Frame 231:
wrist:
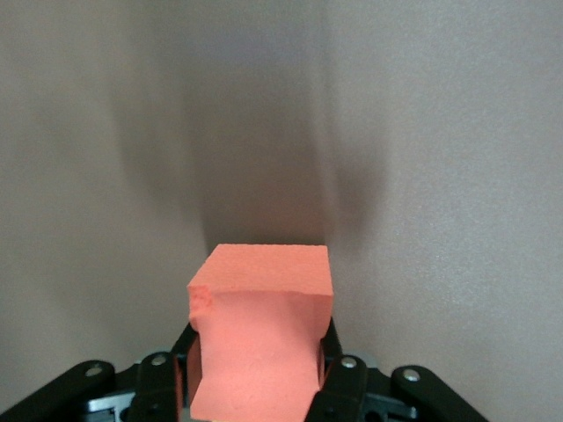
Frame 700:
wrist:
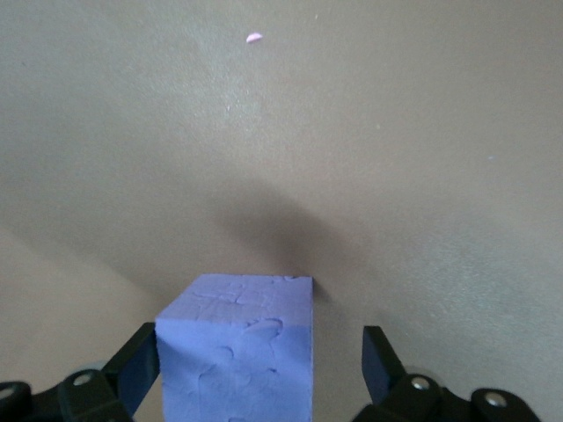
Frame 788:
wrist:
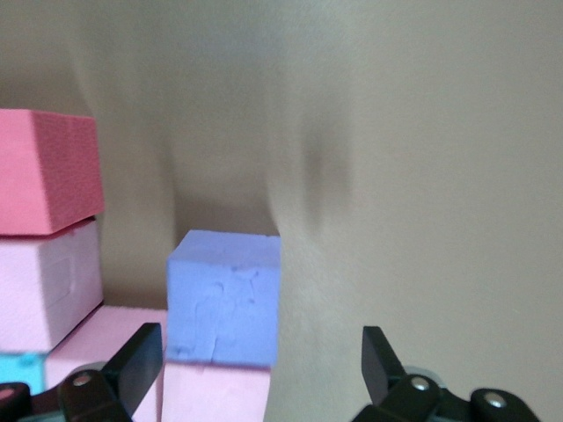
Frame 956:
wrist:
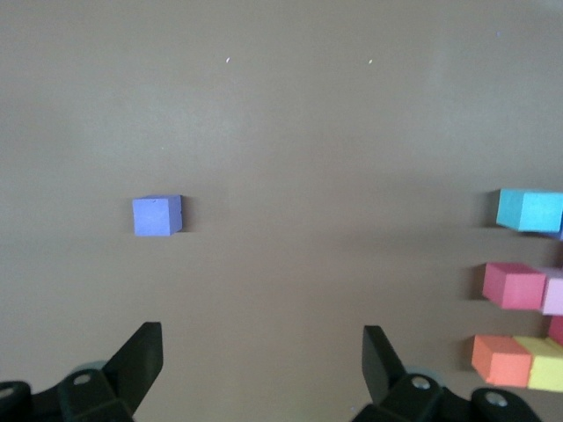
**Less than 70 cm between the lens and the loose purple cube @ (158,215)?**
yep

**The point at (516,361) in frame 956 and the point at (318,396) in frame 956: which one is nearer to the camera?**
Comparing the point at (516,361) in frame 956 with the point at (318,396) in frame 956, the nearer to the camera is the point at (516,361) in frame 956.

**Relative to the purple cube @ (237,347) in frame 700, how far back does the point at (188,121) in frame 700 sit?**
The point at (188,121) in frame 700 is farther from the camera than the purple cube @ (237,347) in frame 700 by 4.7 cm.

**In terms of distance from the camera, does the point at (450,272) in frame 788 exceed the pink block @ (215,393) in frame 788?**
yep

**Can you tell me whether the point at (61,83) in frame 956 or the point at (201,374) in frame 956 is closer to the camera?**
Comparing how far the point at (61,83) in frame 956 and the point at (201,374) in frame 956 are from the camera, the nearer is the point at (61,83) in frame 956.

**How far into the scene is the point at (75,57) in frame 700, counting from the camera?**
The point at (75,57) in frame 700 is at a depth of 18.0 cm.

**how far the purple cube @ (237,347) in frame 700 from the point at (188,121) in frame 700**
distance from the purple cube @ (237,347) in frame 700 to the point at (188,121) in frame 700 is roughly 11.6 cm

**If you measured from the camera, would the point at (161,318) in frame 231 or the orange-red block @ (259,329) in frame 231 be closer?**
Between the point at (161,318) in frame 231 and the orange-red block @ (259,329) in frame 231, the one that comes first in depth is the orange-red block @ (259,329) in frame 231.

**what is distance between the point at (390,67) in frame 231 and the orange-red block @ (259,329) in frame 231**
The actual distance between the point at (390,67) in frame 231 and the orange-red block @ (259,329) in frame 231 is close to 13.1 cm.

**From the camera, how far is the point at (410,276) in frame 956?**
The distance from the camera to the point at (410,276) in frame 956 is 59.8 cm.

